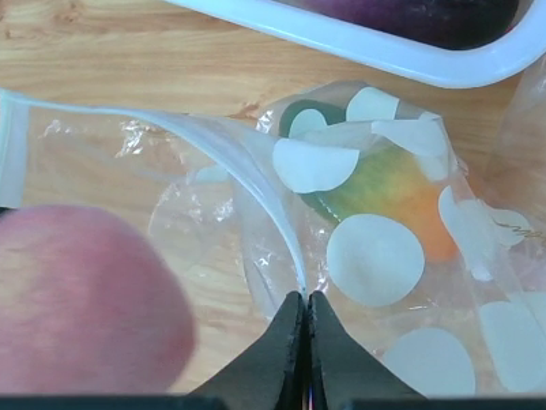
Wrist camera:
Is the spot at (277, 40) or the spot at (68, 244) the nearer one? Format: JSON
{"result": "spot at (68, 244)"}
the depth at the spot at (238, 71)? Use cm. Format: JSON
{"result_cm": 36.4}
Estimate the camera's range to the spot at (430, 244). Use cm. Format: JSON
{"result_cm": 16.8}
Depth estimate for the spot at (302, 169), please. Use cm. Format: JSON
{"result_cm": 17.6}
What's the camera's distance to the spot at (376, 191)? Use cm. Format: JSON
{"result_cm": 17.1}
distance from camera to the spot at (101, 75)? Use cm. Format: JSON
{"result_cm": 42.5}
